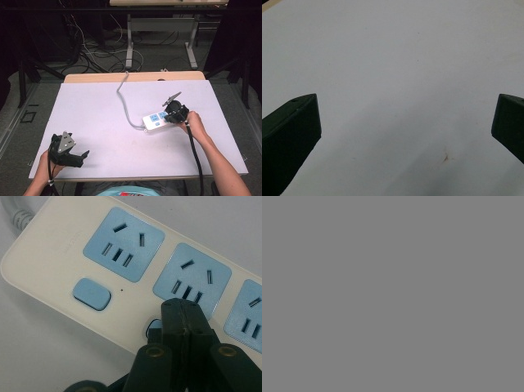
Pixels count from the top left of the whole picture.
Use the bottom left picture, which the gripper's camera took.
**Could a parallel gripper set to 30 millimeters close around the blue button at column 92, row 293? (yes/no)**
yes

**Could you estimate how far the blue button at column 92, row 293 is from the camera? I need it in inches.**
4.3 inches or so.

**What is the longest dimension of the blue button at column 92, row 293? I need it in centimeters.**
That's around 1.9 centimeters.

